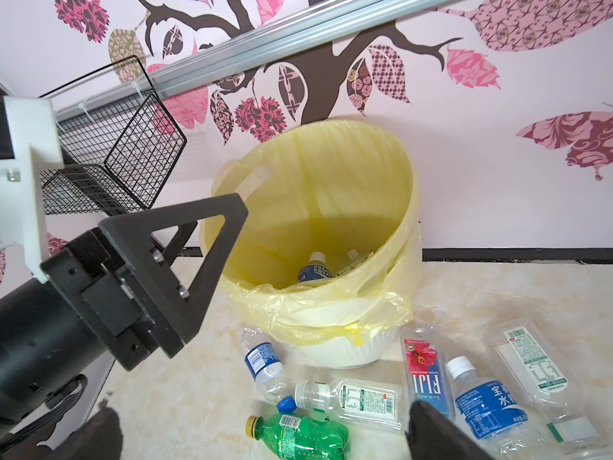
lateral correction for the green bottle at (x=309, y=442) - right
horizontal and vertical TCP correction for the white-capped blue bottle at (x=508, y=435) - right by 29 cm, down by 25 cm
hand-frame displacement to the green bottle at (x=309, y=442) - right by 7 cm, down by 33 cm, forward by 20 cm
